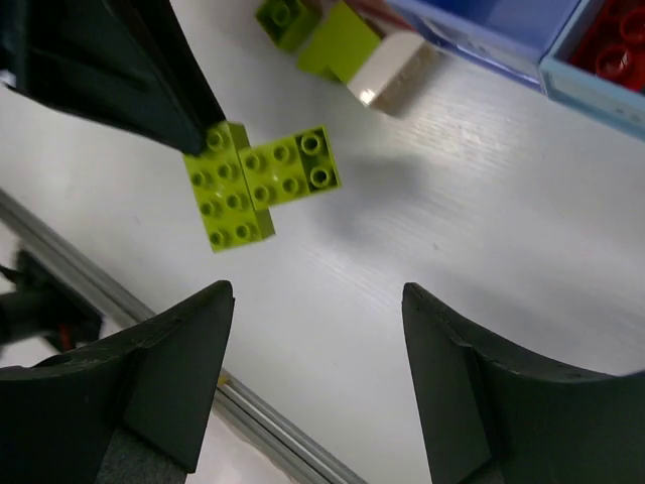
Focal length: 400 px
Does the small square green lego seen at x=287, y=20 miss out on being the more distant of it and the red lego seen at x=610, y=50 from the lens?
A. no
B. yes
A

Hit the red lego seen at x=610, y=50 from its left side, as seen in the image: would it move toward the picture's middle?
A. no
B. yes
A

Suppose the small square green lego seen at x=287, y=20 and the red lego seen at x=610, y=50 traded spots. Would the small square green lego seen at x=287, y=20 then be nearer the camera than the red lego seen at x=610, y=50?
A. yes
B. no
A

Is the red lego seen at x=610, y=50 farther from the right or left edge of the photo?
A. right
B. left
B

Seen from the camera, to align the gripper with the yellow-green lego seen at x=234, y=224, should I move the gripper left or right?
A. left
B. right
A

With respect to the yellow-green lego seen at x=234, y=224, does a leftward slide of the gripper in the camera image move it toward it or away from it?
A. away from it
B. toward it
B

